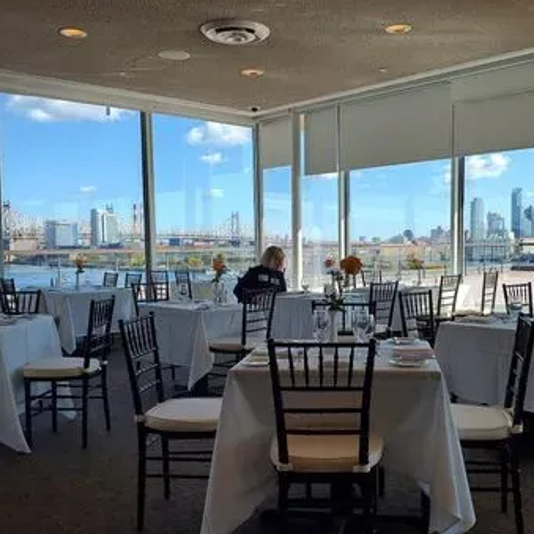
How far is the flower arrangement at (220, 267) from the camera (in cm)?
610.5
